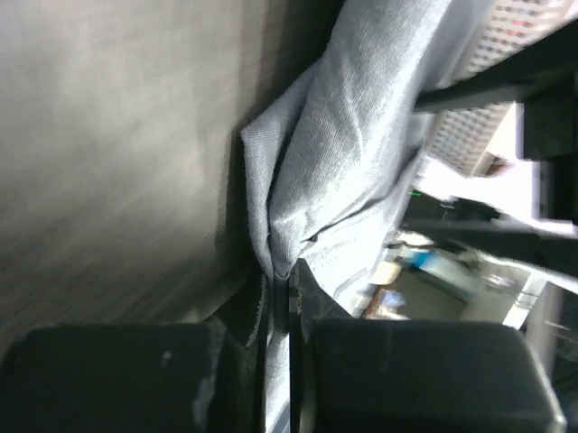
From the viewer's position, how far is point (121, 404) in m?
0.03

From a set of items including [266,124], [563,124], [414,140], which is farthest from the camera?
[414,140]

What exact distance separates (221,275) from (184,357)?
0.10 metres

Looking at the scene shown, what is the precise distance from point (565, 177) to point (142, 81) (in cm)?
24.4

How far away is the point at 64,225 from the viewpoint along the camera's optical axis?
0.07 m

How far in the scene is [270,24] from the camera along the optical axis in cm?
8.8

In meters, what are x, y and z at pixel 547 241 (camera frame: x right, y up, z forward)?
(0.125, -0.011, 0.170)

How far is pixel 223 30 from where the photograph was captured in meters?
0.08

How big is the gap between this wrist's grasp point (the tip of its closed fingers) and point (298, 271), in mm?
28

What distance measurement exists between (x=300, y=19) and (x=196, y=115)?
4.4 centimetres

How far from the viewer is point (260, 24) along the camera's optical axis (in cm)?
8.5

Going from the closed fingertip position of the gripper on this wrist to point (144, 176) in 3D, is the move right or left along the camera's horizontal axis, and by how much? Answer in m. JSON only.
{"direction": "left", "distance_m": 0.028}

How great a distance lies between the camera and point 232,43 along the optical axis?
8.0 centimetres

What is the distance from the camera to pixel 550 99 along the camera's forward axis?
197mm

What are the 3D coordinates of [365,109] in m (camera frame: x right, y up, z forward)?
(0.025, 0.036, 0.118)

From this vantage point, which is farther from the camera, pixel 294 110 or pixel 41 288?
pixel 294 110

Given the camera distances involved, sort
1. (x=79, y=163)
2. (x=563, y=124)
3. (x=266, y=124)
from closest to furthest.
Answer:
(x=79, y=163) < (x=266, y=124) < (x=563, y=124)

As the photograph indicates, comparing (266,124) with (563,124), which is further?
(563,124)

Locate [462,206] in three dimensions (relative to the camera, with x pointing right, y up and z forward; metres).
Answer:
(0.260, 0.019, 0.531)

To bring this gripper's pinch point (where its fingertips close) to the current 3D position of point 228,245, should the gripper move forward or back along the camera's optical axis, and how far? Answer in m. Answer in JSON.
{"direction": "back", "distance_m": 0.025}

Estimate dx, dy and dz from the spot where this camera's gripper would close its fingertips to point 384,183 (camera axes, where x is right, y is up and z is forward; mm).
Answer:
(59, 39, 60)

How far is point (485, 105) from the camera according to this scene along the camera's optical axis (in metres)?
0.21

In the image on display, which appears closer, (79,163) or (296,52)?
(79,163)

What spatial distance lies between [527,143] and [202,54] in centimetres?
22.0

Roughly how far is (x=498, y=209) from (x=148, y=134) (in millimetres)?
536

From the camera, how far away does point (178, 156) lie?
0.269ft

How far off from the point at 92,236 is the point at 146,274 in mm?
23
